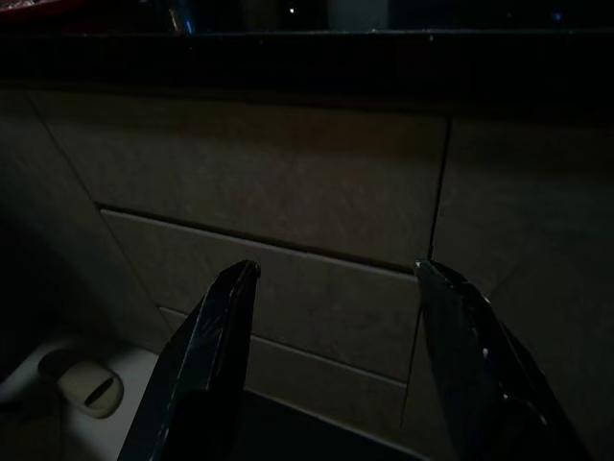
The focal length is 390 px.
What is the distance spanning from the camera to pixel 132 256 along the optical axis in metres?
0.636

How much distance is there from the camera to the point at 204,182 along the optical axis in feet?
1.441

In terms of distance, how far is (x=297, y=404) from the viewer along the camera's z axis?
2.578 ft

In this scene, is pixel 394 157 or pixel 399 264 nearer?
pixel 394 157

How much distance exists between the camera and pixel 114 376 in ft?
3.070

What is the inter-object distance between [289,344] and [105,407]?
1.841 ft

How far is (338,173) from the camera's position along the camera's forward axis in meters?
0.358

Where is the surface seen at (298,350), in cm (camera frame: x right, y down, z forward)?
(-1.7, 19.4, 61.6)

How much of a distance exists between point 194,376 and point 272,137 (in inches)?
12.29

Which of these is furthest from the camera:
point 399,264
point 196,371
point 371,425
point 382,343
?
point 371,425

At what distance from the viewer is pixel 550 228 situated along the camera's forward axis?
0.307m

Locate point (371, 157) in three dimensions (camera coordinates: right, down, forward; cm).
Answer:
(5.3, -6.0, 33.2)

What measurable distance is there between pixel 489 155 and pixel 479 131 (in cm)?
2.1

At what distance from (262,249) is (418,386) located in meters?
0.295

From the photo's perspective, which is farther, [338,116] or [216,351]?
[338,116]

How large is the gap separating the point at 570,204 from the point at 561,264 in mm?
63

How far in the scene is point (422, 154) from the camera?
1.022 feet

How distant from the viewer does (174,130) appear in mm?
405

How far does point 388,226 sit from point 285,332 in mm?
294

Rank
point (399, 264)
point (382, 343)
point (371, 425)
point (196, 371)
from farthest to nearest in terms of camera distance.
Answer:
point (371, 425)
point (382, 343)
point (399, 264)
point (196, 371)

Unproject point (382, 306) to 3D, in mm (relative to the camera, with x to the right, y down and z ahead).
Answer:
(86, 94, 460)

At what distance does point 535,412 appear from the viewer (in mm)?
63

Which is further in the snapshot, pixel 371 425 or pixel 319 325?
pixel 371 425
